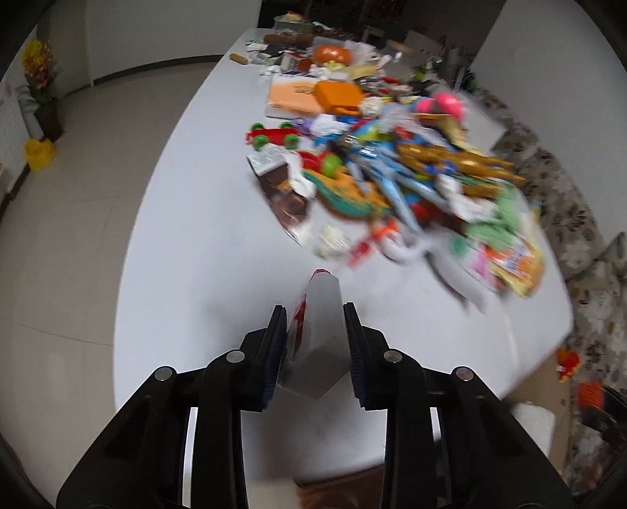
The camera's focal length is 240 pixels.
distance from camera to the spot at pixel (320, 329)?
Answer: 90 millimetres.
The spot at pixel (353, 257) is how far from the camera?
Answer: 234 millimetres.
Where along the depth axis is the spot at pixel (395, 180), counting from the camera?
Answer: 227 millimetres.
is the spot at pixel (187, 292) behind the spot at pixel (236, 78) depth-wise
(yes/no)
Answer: No.
